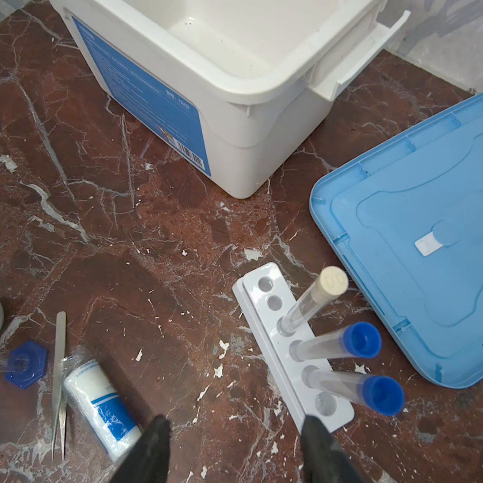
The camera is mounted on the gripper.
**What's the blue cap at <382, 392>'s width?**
About 2 cm

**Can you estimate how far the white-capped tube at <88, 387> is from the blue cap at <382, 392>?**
About 24 cm

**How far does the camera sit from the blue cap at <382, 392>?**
About 14 cm

